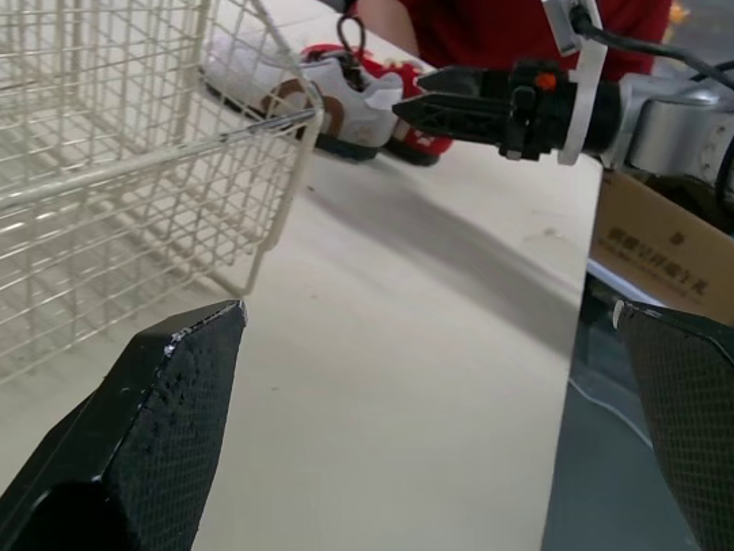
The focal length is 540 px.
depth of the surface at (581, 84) 31.6 cm
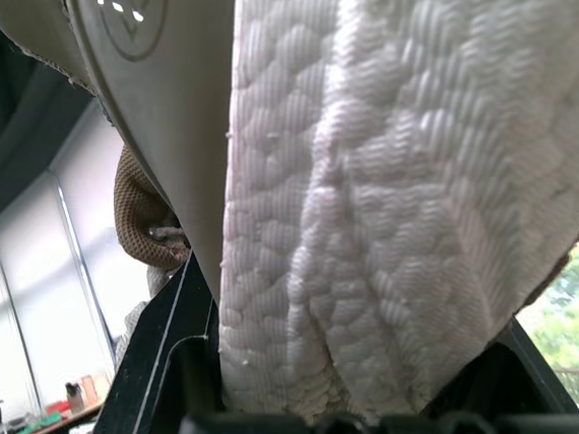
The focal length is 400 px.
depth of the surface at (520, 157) 6.4 cm
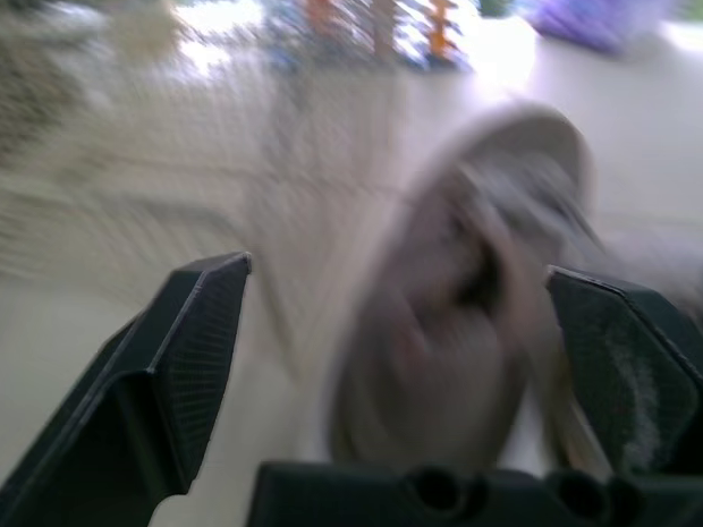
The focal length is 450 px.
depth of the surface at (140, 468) 6.3 cm
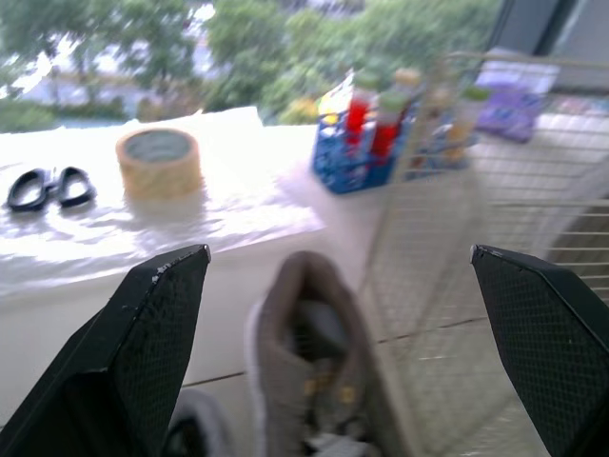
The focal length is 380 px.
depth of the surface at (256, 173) 48.1 cm
